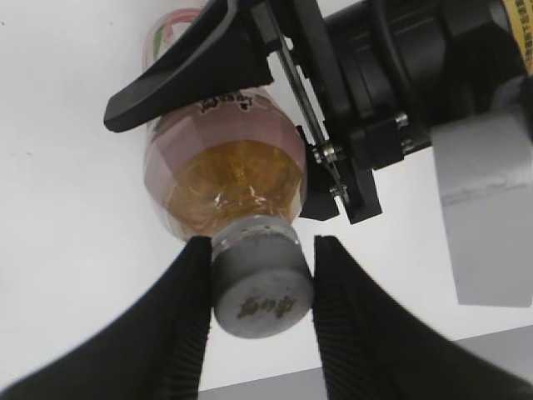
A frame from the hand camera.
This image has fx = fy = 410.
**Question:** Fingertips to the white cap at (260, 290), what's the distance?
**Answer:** 0.5 in

